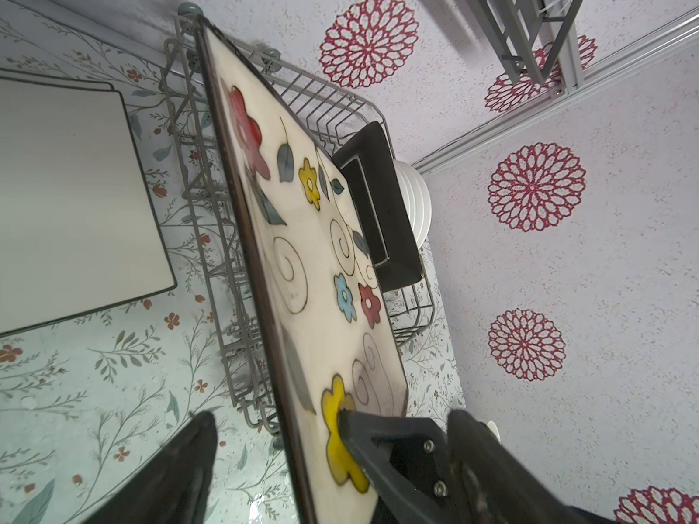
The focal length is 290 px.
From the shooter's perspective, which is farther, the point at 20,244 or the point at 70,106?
the point at 70,106

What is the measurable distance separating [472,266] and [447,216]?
0.160m

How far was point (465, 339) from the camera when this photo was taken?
879 mm

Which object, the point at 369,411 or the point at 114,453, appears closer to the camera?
the point at 369,411

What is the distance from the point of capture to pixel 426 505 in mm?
139

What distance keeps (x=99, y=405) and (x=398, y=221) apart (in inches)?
14.01

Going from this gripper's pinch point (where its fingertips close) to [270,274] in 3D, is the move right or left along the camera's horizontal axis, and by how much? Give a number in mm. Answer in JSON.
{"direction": "left", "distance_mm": 24}

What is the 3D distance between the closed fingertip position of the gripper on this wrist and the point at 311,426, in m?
0.017

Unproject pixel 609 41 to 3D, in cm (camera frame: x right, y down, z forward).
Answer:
(52.0, -41.4, 61.2)

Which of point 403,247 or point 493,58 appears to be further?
point 493,58

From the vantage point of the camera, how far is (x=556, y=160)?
73.6cm

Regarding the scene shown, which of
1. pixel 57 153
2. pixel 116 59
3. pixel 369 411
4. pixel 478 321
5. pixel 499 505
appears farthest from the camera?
pixel 478 321

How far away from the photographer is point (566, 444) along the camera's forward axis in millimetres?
728

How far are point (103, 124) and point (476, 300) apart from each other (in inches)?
34.27

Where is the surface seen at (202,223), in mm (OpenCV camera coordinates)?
(-198, -49, 383)

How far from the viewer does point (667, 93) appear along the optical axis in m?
0.619

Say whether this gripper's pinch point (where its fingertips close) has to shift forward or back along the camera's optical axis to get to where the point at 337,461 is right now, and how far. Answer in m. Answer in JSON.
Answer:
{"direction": "back", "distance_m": 0.024}

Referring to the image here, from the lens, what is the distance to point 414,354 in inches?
27.07

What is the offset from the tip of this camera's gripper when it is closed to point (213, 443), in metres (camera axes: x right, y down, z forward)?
(-0.036, 0.002, -0.006)

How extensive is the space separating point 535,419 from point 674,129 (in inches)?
26.05

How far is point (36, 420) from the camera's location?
0.776 ft

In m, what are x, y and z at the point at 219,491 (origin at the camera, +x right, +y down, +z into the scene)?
(-0.149, 0.244, 0.328)

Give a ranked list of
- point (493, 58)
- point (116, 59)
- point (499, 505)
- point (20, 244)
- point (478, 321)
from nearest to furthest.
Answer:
point (499, 505), point (20, 244), point (116, 59), point (493, 58), point (478, 321)

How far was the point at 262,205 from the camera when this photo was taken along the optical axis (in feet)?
0.401

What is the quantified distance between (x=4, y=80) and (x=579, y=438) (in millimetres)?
1109

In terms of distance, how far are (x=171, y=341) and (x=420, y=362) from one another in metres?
0.536

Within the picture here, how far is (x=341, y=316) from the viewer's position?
0.180 meters
